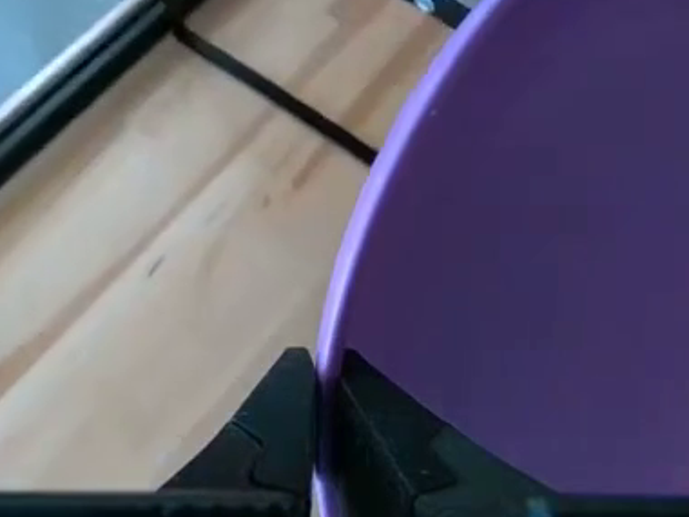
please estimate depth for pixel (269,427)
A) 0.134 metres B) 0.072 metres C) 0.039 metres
B)
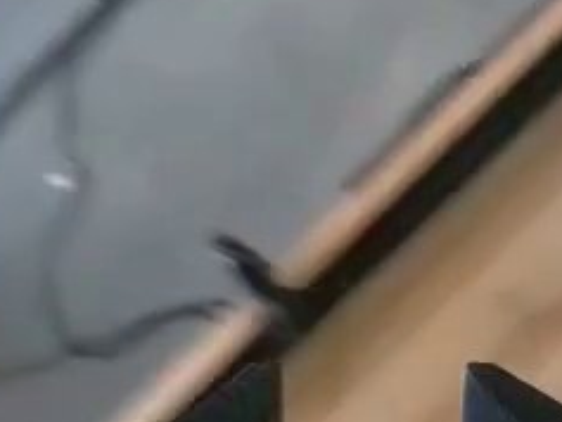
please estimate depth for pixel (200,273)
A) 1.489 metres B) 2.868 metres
A)
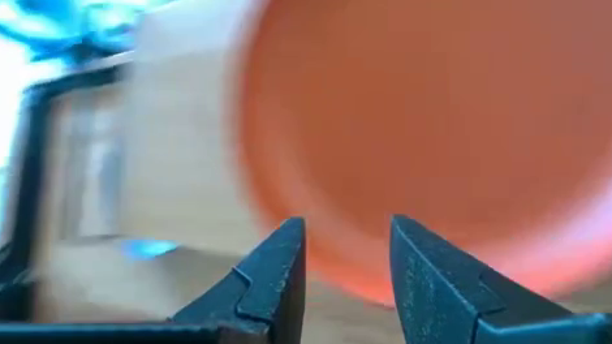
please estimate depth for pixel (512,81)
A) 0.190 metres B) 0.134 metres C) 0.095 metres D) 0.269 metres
A)
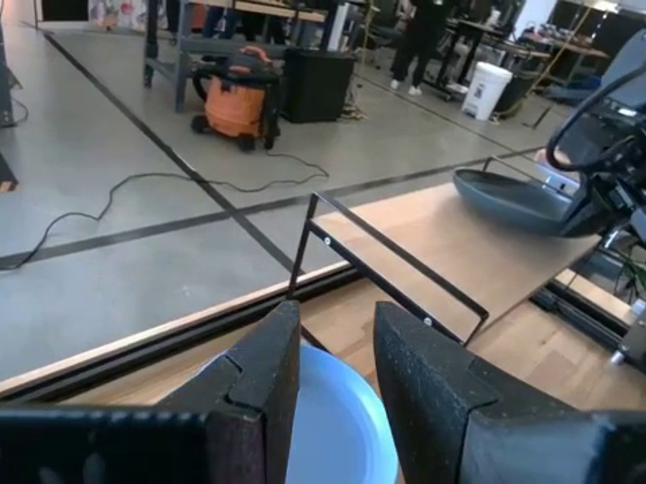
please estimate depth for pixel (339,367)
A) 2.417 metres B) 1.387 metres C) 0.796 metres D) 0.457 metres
D)
